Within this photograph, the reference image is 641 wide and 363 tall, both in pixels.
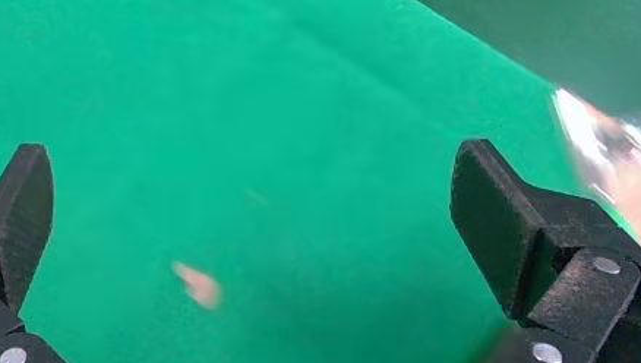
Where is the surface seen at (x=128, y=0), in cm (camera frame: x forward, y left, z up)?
(51.2, 16.2, 15.2)

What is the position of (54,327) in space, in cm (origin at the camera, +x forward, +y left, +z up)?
(44.4, 19.0, -10.5)

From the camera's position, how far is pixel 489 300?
444 mm

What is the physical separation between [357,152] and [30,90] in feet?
0.885

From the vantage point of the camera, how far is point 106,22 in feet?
1.664

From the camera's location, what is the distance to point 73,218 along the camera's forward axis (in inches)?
18.19

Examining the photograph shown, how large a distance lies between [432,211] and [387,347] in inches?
3.79

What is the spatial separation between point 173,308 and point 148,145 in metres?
0.123

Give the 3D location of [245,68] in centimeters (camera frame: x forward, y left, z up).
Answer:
(49.2, 5.9, 8.9)

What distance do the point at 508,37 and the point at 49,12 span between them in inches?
14.68

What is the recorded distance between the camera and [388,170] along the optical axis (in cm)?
46.8

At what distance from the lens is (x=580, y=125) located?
0.478m

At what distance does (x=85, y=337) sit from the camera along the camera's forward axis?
44.2cm

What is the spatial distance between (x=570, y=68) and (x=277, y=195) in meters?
0.231

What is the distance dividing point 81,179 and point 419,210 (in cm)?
25.0

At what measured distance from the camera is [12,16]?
20.11 inches

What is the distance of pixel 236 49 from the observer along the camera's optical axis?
49.7 centimetres

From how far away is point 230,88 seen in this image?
1.600ft
